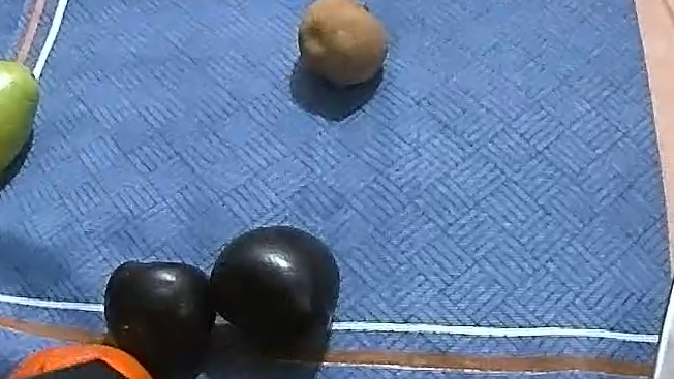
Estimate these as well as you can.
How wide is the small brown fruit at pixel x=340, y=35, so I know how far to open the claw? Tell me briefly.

0.9 inches wide.

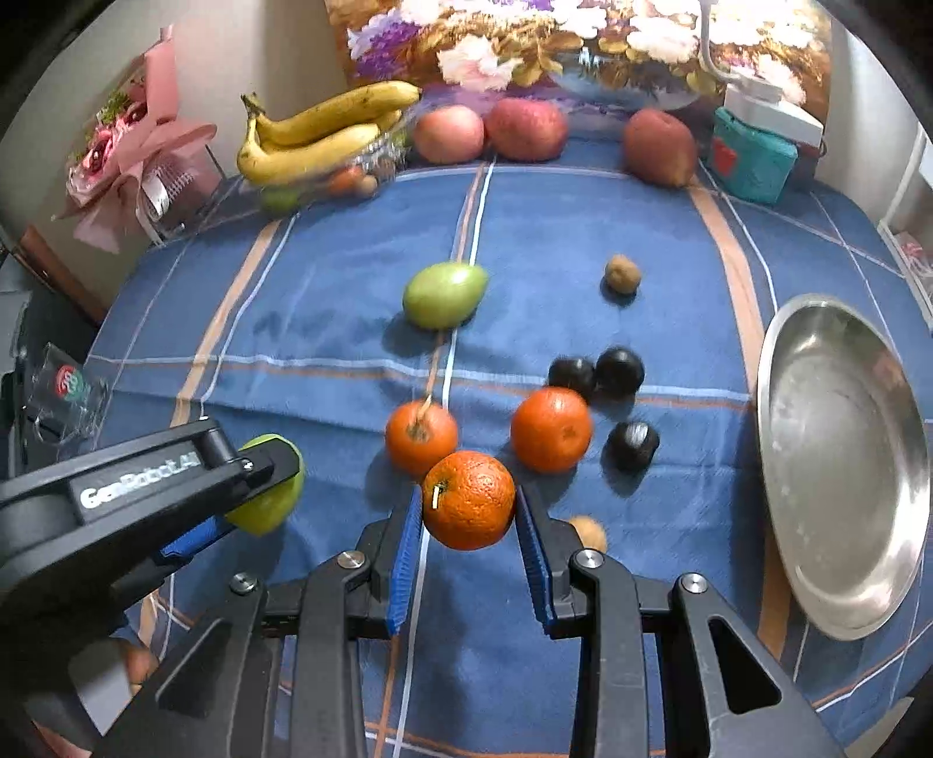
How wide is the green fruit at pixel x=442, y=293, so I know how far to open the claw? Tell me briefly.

1.9 inches wide.

